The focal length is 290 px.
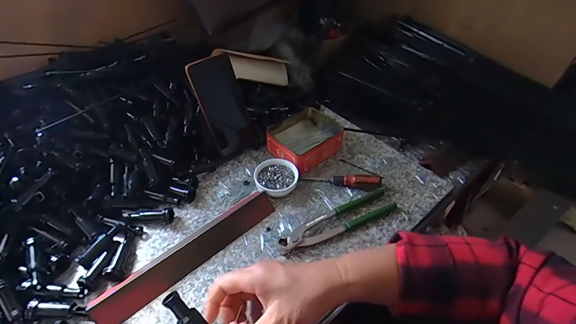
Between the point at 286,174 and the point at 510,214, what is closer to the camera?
the point at 286,174

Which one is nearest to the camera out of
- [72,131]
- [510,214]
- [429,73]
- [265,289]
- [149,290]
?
[265,289]

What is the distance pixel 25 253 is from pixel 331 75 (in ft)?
2.125

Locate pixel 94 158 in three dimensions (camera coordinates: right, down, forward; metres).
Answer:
(-0.330, -0.006, 0.493)

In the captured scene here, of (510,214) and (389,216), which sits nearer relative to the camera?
(389,216)

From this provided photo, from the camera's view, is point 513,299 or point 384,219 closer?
point 513,299

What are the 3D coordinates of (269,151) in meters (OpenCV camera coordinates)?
(-0.036, -0.020, 0.560)

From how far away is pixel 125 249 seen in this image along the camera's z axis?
40.1cm

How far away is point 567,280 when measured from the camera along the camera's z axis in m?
0.258

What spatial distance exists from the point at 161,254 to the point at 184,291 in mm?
67

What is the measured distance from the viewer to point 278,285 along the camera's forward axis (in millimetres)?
267

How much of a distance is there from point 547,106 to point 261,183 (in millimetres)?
546

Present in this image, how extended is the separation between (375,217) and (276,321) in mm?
249

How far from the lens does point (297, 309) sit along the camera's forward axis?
0.261 m

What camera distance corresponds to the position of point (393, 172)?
530mm

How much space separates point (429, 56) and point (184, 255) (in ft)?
2.117

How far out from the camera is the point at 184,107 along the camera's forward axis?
0.535m

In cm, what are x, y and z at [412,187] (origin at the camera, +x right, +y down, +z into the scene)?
(21.7, 4.4, 50.4)

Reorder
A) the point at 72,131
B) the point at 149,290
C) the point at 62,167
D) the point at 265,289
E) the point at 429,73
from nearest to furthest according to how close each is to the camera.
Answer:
the point at 265,289
the point at 149,290
the point at 62,167
the point at 72,131
the point at 429,73

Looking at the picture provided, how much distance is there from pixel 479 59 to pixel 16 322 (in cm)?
87.5

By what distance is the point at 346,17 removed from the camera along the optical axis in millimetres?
768

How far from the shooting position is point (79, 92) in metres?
0.493

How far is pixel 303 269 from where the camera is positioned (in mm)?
279
